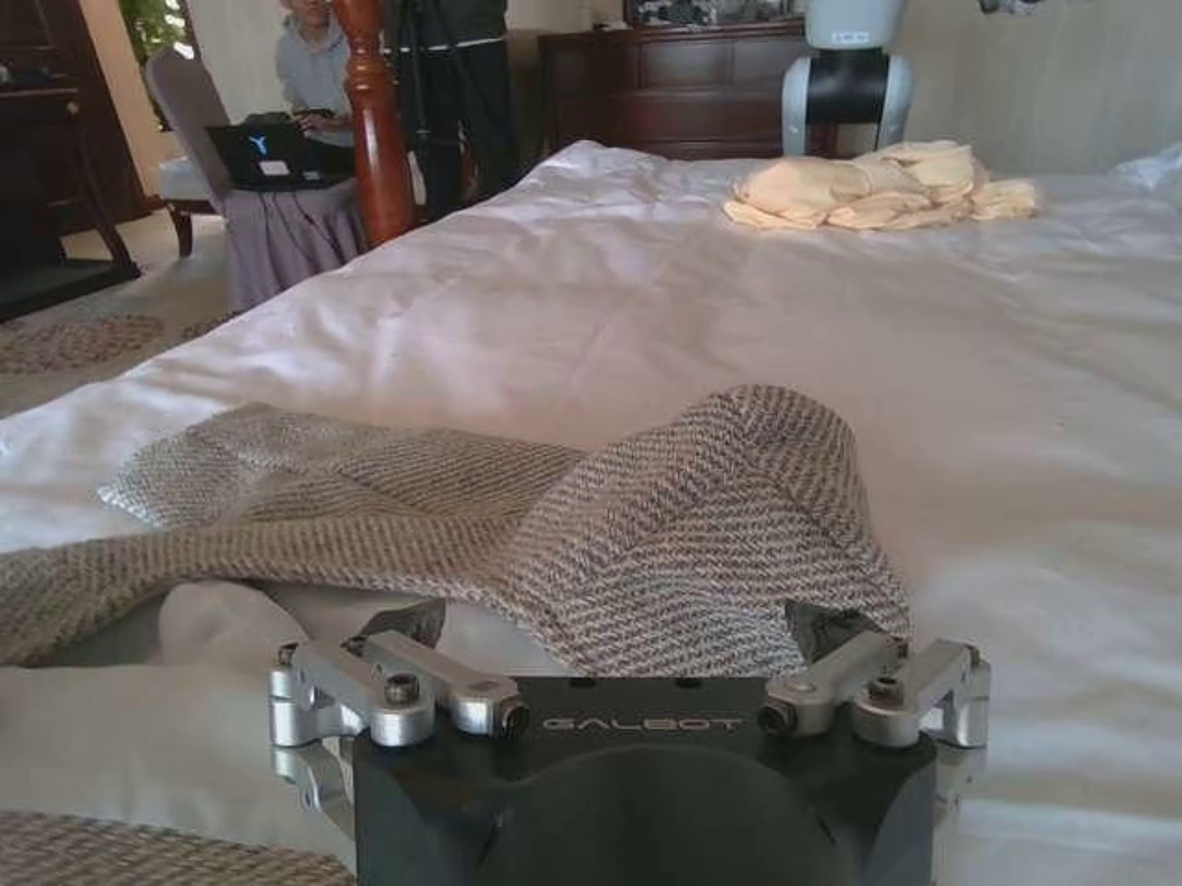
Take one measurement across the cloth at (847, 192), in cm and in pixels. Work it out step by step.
Real span ~ 38.8 cm
Edge pixels: (726, 205), (988, 177)
Span in the image = sqrt((988 - 726)**2 + (205 - 177)**2) = 263 px
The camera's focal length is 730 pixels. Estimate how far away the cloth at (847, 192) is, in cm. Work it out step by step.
Depth = focal length * real span / span in the image = 730 * 38.8 / 263 = 107.7 cm
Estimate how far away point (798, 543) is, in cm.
25.7
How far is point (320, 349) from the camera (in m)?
0.650
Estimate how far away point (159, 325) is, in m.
2.689
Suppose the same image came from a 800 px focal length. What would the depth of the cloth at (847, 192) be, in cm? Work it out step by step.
Depth = focal length * real span / span in the image = 800 * 38.8 / 263 = 118.0 cm
